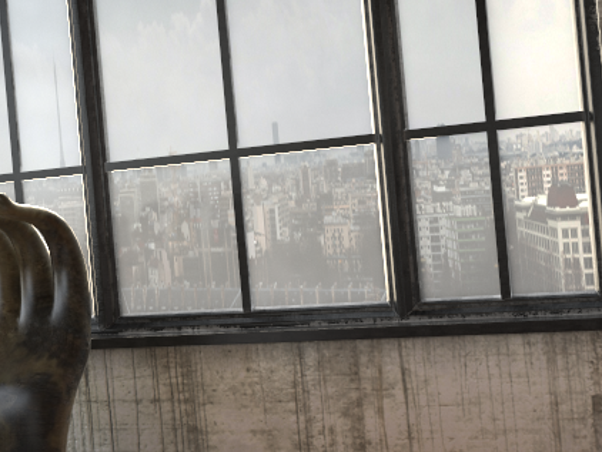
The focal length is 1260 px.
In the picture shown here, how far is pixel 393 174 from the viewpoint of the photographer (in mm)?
4041

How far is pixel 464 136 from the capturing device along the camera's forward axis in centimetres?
398

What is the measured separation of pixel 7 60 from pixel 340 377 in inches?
67.6

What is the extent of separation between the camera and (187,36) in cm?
434

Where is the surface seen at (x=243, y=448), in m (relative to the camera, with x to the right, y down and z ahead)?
(-0.19, 0.74, 4.22)

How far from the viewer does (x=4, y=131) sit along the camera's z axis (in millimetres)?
4644

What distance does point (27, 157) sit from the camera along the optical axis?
461 cm

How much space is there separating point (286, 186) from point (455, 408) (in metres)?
0.92

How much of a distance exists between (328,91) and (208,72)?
0.45 m

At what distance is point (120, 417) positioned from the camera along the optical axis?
439 cm

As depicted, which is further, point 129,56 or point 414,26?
point 129,56

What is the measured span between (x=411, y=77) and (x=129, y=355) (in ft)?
4.47

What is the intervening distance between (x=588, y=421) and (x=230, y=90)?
1583 mm

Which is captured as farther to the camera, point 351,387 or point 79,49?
point 79,49

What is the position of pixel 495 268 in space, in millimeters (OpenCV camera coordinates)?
(605, 133, 3968)

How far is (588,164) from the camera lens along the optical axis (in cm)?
383

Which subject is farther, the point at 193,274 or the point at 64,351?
the point at 193,274

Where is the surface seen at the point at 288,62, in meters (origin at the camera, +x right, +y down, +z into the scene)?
(-0.04, -0.55, 4.19)

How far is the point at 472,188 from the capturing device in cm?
398

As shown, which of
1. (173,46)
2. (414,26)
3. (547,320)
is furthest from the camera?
(173,46)

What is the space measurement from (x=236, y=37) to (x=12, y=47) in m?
0.91

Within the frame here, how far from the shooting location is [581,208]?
3857 millimetres

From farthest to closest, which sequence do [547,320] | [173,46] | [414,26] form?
[173,46] → [414,26] → [547,320]
